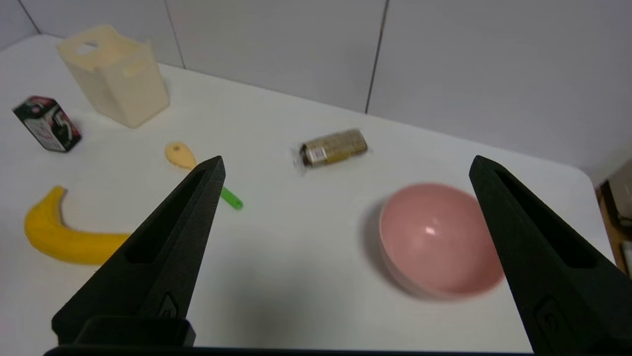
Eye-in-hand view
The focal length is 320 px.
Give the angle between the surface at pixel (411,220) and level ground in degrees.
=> Approx. 52 deg
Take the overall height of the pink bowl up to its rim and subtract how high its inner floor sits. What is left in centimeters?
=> Approx. 5.8 cm
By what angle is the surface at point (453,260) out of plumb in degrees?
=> Approx. 75 deg
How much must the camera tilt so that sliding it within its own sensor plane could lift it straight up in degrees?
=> Approx. 49 deg
